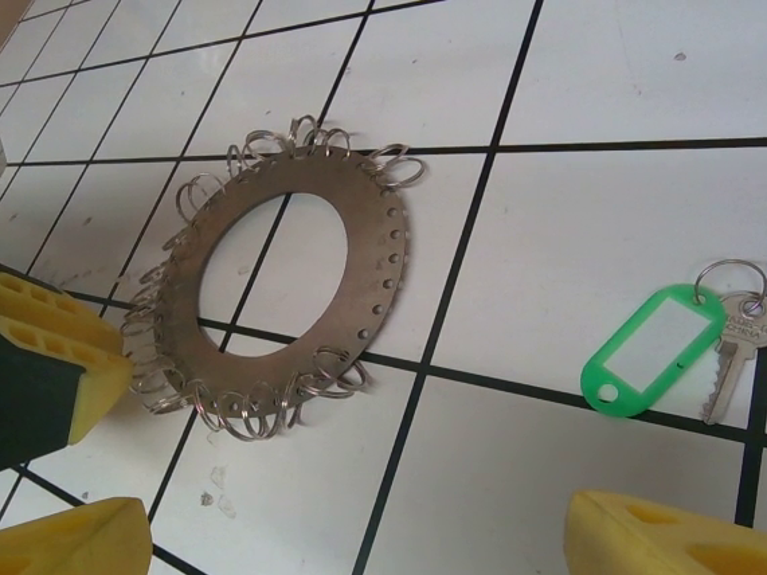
Viewing the camera frame correctly, on which side of the gripper is the small key @ [748, 332], left or right?
A. left
B. right
B.
Coming at the green tag @ [673, 328] from the side opposite the gripper: is that from the left or right in the image?
A. right
B. left
A.
After mirroring the image left-to-right, on which side of the gripper, right or left, would the green tag @ [673, 328] sit?
A. right
B. left
B.
